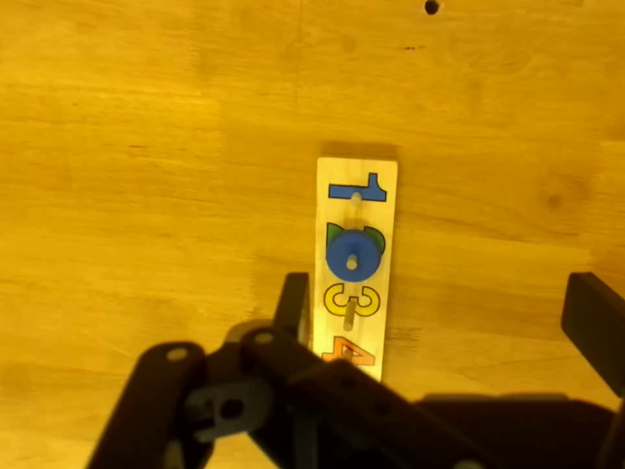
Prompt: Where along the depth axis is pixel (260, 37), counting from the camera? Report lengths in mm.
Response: 310 mm

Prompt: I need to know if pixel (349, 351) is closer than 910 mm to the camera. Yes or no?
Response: Yes

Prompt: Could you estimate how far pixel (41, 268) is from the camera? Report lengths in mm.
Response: 392 mm

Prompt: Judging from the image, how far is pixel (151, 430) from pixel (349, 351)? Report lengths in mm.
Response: 294 mm

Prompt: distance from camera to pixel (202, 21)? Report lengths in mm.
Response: 313 mm

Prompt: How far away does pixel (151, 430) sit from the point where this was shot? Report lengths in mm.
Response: 86 mm

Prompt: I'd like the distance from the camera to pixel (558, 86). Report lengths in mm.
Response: 290 mm

